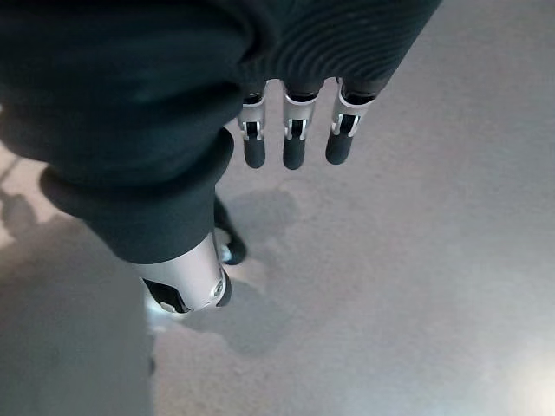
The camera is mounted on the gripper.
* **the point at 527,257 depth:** 56.0 centimetres.
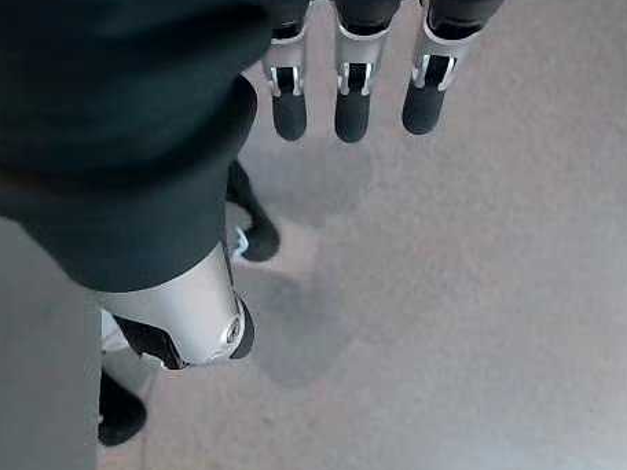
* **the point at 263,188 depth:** 56.9 centimetres.
